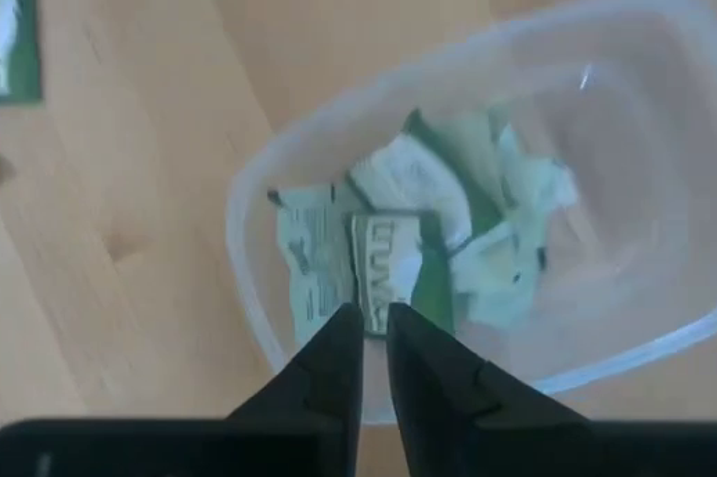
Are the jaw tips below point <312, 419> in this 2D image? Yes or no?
no
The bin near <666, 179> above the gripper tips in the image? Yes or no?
yes
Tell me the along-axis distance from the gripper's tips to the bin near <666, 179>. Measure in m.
0.057
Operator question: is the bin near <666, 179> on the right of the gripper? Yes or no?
yes
